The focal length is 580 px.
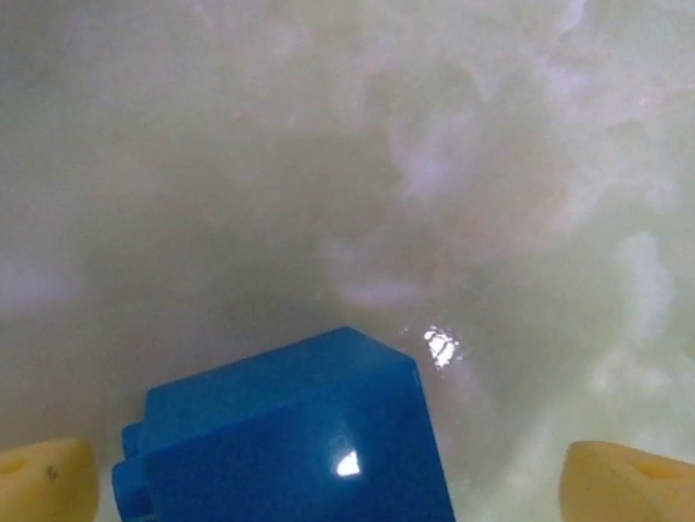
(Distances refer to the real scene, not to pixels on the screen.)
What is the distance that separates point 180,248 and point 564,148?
0.268 ft

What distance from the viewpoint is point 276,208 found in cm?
10.6

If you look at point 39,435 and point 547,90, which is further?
point 547,90

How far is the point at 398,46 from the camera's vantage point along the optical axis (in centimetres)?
11.2

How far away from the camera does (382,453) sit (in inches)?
3.10

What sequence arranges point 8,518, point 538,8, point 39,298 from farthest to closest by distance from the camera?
point 538,8
point 39,298
point 8,518

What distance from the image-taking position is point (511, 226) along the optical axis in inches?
4.74

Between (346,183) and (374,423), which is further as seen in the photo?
(346,183)

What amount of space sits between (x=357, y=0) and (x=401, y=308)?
6.0 cm

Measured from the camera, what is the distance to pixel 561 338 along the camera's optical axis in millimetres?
125

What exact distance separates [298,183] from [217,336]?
0.104ft

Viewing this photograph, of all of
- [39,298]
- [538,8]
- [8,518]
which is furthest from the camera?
[538,8]

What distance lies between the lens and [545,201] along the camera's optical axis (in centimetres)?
12.3

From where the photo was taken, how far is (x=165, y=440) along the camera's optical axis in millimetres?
73

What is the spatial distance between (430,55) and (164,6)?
0.167ft

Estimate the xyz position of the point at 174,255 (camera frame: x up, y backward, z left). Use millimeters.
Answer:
(1, -101, 31)

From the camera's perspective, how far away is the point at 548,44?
0.12m

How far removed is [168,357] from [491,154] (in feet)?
0.24

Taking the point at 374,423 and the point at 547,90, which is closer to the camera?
the point at 374,423

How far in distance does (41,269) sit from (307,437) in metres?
0.05

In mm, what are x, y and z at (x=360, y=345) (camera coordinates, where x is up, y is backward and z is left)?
(-14, -95, -2)

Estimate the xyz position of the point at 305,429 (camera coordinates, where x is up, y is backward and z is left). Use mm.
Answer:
(-22, -76, 6)

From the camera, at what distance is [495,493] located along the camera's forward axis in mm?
121
